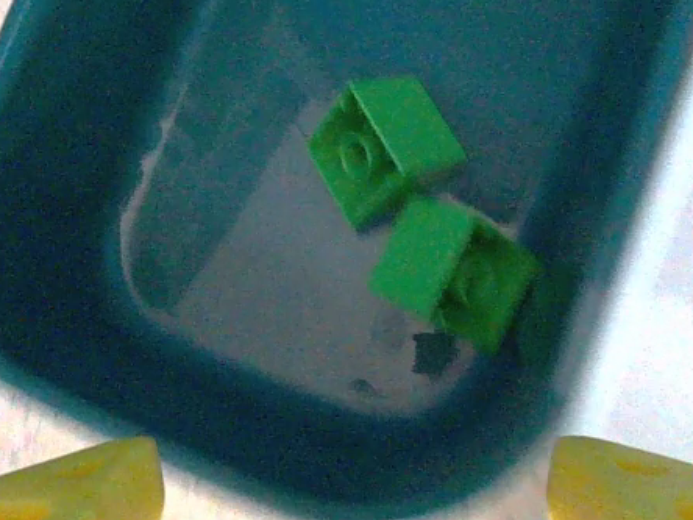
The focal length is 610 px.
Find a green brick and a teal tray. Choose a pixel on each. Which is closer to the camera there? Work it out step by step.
Green brick: at (384, 141), depth ≈ 17.2 cm
Teal tray: at (149, 258), depth ≈ 21.4 cm
Comparison: 17.2 < 21.4
Closer: green brick
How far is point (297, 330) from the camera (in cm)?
20.1
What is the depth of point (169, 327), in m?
0.209
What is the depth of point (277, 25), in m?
0.220
